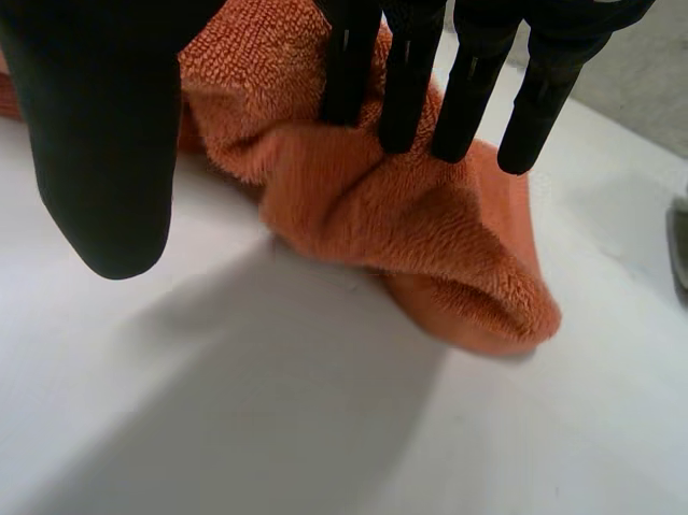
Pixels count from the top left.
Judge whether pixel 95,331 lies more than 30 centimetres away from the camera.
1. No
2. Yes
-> 1
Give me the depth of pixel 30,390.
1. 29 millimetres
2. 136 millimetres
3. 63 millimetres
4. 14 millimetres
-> 2
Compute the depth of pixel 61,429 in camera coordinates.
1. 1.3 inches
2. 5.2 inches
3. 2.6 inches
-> 2
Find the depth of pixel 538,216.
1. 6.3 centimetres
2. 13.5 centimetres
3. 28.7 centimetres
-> 3
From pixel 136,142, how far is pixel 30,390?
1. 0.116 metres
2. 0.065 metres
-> 1
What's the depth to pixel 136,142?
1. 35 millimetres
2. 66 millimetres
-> 2
